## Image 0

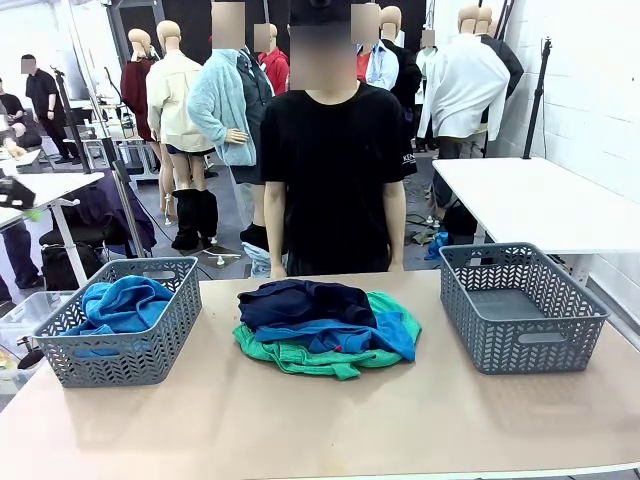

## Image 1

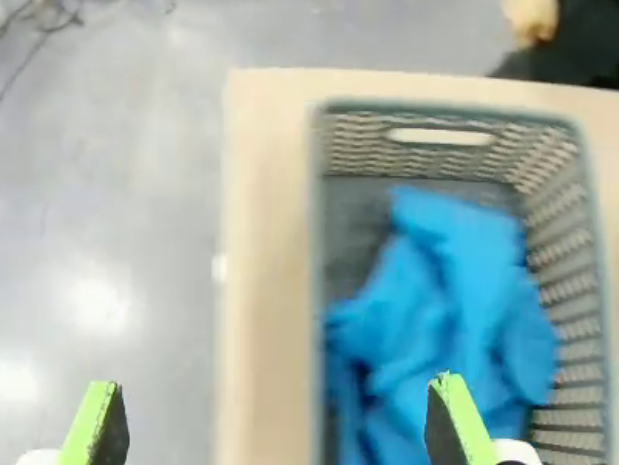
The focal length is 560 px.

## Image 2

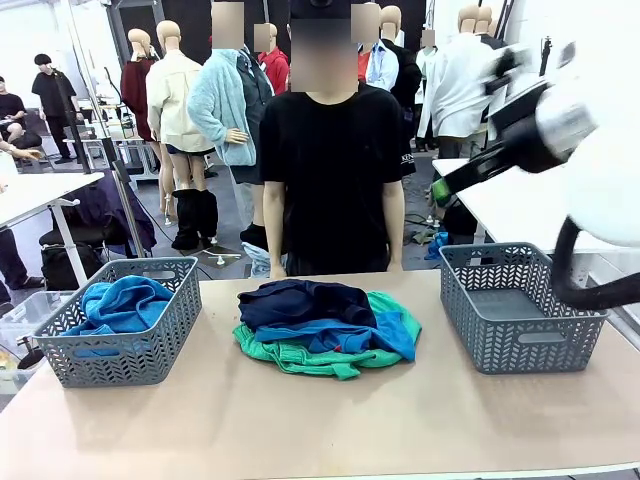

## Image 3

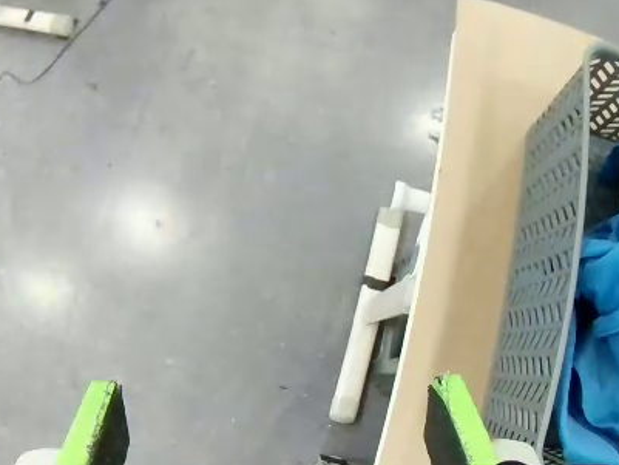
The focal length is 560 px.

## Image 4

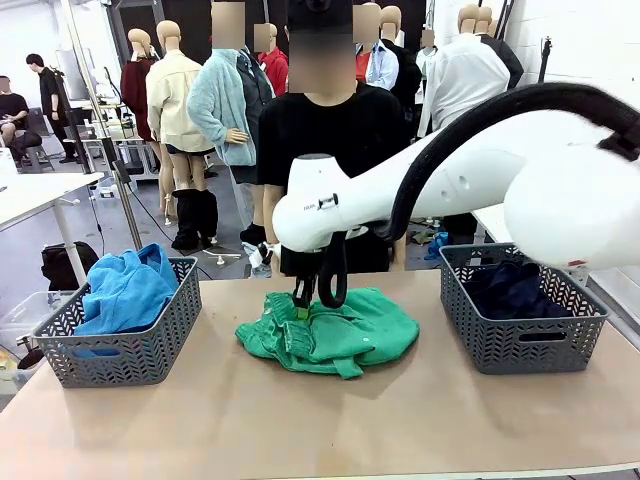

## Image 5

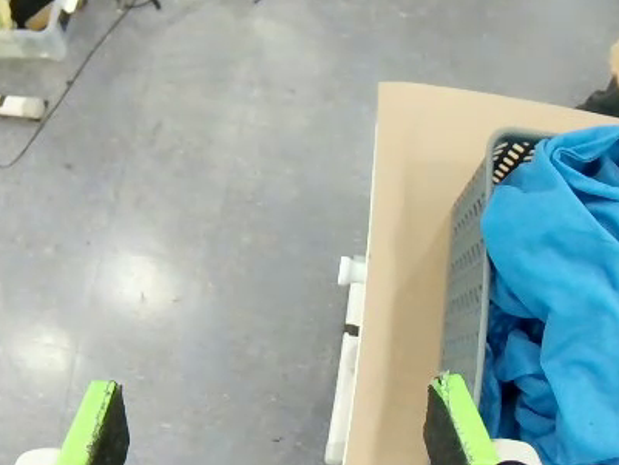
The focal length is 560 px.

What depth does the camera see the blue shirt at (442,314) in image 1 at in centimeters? 34.4 cm.
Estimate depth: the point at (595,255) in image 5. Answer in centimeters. 34.3 cm.
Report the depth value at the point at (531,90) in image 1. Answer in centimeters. 55.3 cm.
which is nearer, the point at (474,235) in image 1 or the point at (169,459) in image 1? The point at (474,235) in image 1.
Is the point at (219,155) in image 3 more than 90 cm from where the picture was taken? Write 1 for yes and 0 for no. 1
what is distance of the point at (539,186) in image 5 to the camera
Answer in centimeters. 36.9 cm.
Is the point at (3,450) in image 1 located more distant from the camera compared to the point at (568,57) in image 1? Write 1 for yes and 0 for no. 1
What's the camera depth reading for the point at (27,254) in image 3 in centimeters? 127.7 cm.
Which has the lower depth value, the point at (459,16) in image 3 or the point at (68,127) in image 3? The point at (459,16) in image 3.
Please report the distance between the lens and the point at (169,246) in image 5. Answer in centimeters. 138.0 cm.
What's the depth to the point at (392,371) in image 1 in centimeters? 33.7 cm.
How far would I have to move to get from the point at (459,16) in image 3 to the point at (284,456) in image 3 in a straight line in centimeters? 104.9 cm.
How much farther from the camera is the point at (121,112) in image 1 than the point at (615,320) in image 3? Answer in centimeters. 111.9 cm.
